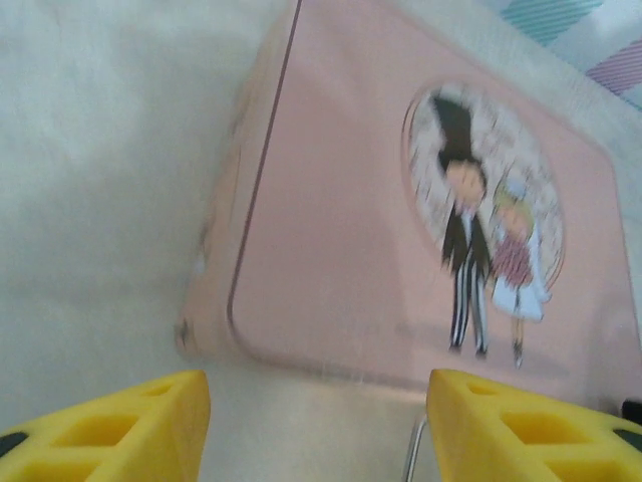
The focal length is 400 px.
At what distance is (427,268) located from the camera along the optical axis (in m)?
0.157

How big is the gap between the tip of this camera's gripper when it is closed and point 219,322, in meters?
0.039

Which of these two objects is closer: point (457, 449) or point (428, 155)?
point (457, 449)

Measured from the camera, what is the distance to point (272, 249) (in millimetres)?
127

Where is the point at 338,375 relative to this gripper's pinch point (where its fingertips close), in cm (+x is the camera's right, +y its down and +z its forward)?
(0.7, 0.7, 3.4)

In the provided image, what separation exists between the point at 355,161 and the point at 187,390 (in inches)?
4.13

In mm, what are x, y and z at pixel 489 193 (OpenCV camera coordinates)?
(83, -24, 188)

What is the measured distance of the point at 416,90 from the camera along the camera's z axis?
18.1cm

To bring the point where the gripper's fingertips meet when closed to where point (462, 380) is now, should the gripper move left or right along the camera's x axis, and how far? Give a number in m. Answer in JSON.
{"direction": "right", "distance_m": 0.030}

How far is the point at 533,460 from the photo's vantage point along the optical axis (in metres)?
0.056

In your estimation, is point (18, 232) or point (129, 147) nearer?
point (18, 232)

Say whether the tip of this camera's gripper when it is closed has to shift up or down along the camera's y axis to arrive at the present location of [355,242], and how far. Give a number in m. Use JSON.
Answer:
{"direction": "up", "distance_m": 0.035}

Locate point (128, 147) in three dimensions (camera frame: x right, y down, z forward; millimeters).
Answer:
(-94, -48, 197)

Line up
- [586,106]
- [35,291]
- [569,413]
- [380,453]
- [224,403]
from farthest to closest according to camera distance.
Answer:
[586,106] → [380,453] → [224,403] → [35,291] → [569,413]

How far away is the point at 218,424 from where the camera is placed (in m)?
0.185

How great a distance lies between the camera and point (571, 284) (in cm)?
20.4

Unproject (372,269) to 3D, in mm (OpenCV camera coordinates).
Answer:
(21, 10, 144)

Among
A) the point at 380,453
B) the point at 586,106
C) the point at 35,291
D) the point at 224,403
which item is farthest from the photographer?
the point at 586,106

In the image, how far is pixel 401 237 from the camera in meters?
0.155

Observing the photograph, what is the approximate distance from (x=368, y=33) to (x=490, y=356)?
0.491 ft

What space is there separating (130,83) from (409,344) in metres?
0.189

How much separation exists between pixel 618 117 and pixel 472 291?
1.676 feet

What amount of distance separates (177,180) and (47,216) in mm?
60

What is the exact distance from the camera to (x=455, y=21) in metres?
0.376

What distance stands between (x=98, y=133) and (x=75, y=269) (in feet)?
0.224

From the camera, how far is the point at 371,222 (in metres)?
0.149
